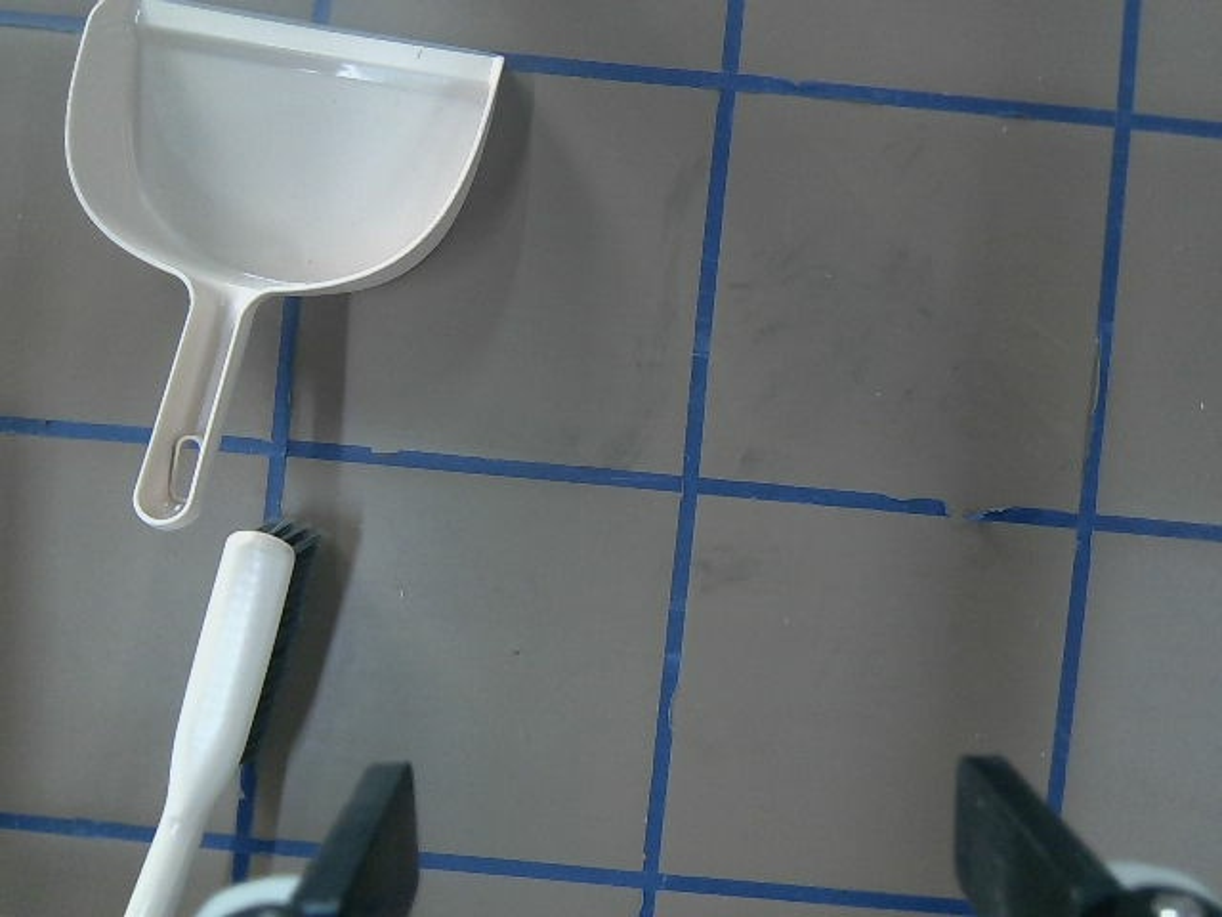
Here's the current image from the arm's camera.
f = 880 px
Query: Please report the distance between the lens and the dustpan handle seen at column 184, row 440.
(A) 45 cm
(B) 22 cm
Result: (A) 45 cm
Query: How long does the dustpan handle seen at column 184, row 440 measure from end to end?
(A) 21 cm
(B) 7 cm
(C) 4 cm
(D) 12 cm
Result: (D) 12 cm
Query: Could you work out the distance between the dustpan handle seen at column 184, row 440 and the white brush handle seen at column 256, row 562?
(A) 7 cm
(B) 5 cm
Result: (A) 7 cm
